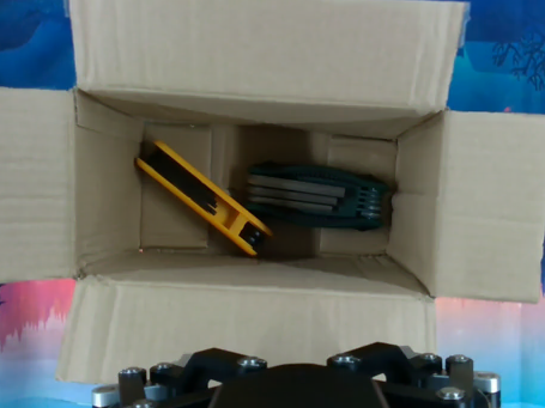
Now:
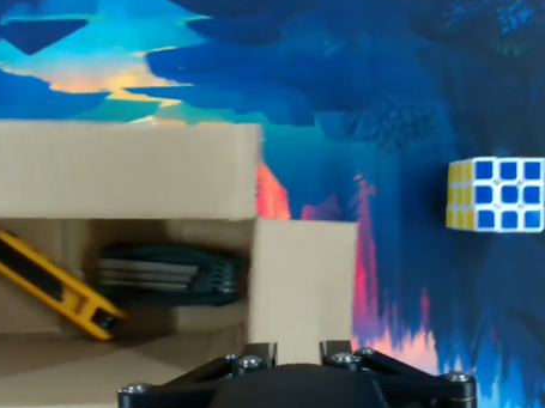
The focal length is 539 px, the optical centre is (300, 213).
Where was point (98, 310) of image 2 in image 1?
[248, 225]
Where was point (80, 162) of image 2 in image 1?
[287, 36]
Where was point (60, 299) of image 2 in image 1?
[212, 212]
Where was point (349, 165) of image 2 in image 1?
[497, 99]
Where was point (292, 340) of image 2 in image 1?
[479, 234]
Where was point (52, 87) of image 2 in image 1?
hidden
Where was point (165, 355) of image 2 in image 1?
[319, 268]
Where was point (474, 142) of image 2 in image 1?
out of view
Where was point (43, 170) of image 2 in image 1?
[250, 44]
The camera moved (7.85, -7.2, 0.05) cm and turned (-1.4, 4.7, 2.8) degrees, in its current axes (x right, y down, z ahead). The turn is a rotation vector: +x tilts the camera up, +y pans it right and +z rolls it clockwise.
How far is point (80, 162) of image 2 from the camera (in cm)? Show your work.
In image 1: (287, 36)
Lens distortion: small
Corrected for the turn = (287, 36) rotated by (1.4, -4.7, -2.8) degrees = (233, 22)
Disparity in x = 233 - 80 = 153 px
Pixels from centre = 233 - 300 = -67 px
Depth = (focal length * move right - pixels from centre * move ahead) / disparity = (539 * 7.85 - (-67) * 0.05) / 153 = (4231.15 - (-3.35)) / 153 = 4234.5 / 153 = 27.7 cm
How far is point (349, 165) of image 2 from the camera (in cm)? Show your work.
In image 1: (497, 99)
Lens distortion: small
Corrected for the turn = (497, 99) rotated by (1.4, -4.7, -2.8) degrees = (443, 80)
Disparity in x = 443 - 349 = 94 px
Pixels from centre = 443 - 300 = 143 px
Depth = (focal length * move right - pixels from centre * move ahead) / disparity = (539 * 7.85 - 143 * 0.05) / 94 = (4231.15 - 7.15) / 94 = 4224 / 94 = 44.9 cm
